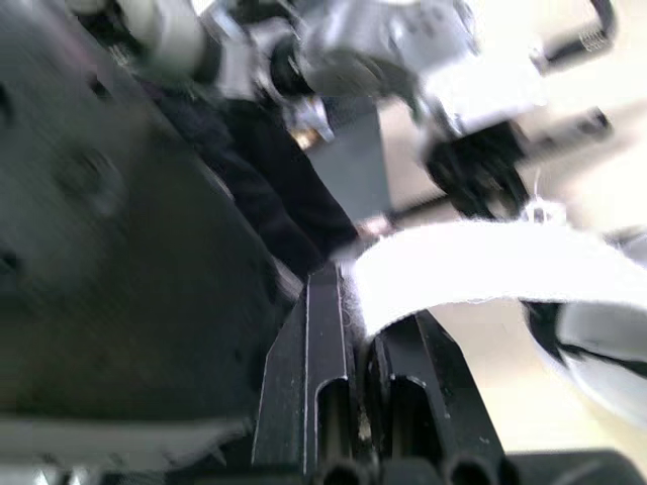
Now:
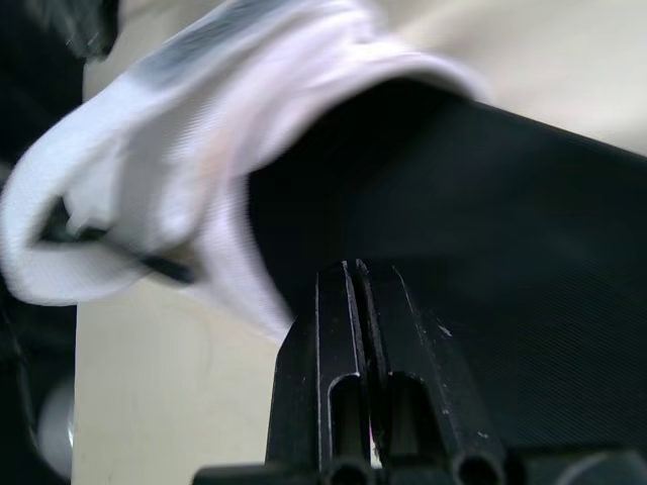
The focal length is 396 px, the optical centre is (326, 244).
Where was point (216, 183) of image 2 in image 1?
out of view
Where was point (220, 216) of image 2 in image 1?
out of view
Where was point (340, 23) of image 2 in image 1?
out of view
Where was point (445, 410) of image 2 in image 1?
on the gripper
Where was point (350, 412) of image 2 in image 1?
on the gripper
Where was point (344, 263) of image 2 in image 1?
on the gripper
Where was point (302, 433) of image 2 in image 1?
on the gripper
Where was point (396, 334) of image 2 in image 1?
on the gripper
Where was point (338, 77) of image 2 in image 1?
out of view
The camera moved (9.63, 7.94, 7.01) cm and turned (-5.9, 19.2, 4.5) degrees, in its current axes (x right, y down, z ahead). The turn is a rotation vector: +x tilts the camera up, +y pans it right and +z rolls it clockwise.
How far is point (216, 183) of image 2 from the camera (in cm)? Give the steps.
Match in image 1: out of view, so can't triangulate
Depth by eye ≈ 9.8 cm
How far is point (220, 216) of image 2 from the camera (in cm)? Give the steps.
Match in image 1: out of view, so can't triangulate
Depth by eye ≈ 9.9 cm
